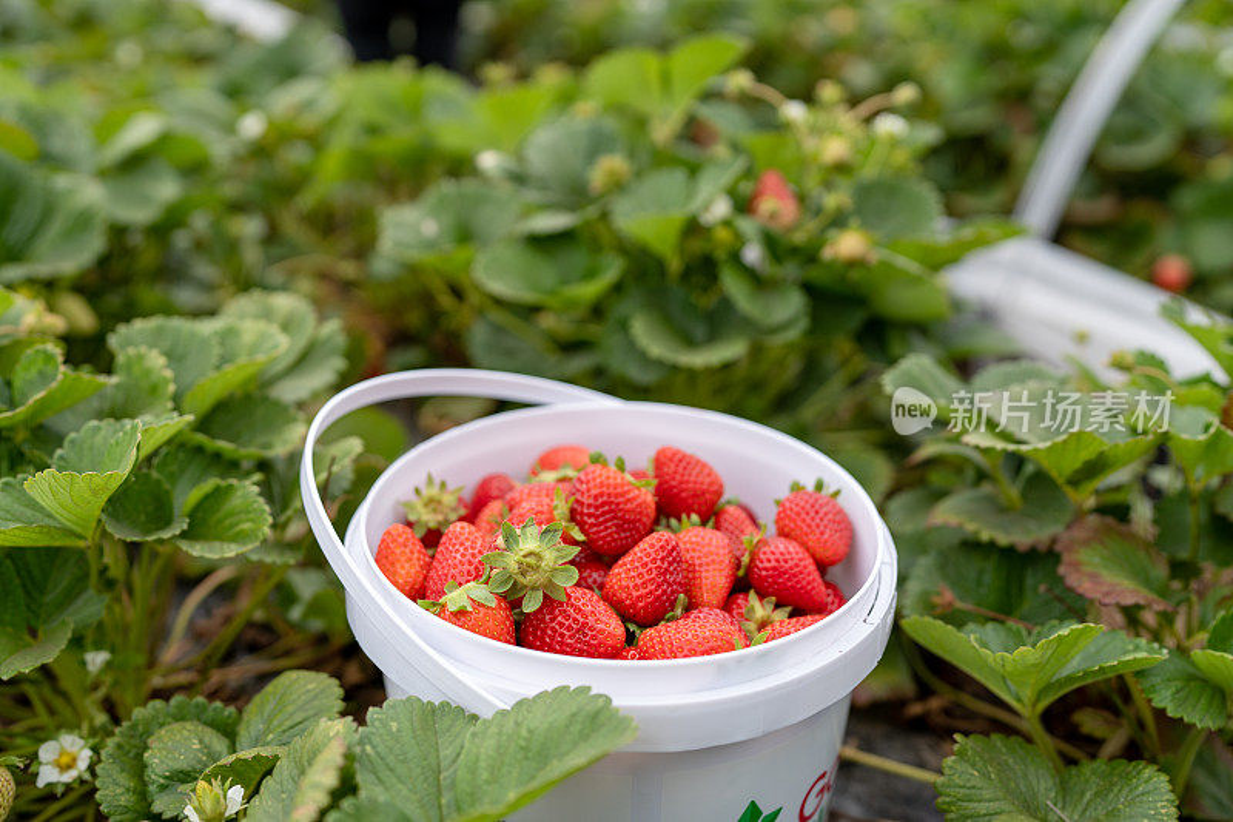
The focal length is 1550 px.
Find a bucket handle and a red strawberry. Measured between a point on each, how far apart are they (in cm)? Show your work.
Bucket handle: pixel (413, 390), depth ≈ 65.0 cm
Red strawberry: pixel (692, 636), depth ≈ 53.7 cm
Offset in the image plane ≈ 14.1 cm
Depth offset = 65.0 - 53.7 = 11.3 cm
Distance = sqrt(offset in the image plane^2 + depth offset^2) = sqrt(14.1^2 + 11.3^2) = 18.1 cm
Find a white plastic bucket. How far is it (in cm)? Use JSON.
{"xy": [671, 702], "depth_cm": 50.4}
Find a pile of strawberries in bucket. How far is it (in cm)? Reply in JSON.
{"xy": [617, 557], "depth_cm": 59.4}
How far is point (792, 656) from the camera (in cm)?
52.5
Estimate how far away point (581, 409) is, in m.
0.663
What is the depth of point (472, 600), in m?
0.543
